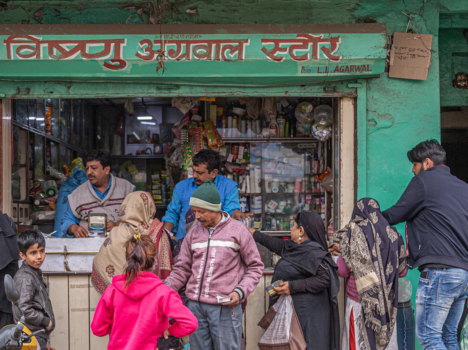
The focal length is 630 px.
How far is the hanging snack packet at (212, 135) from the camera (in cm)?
713.3
